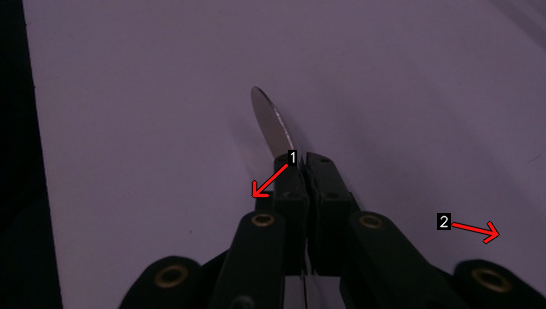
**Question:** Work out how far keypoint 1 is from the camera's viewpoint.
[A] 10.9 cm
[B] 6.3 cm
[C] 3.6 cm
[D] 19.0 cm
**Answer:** A

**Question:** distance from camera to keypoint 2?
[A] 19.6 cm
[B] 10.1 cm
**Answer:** B

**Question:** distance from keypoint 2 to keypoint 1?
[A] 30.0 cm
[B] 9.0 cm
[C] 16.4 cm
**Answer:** B

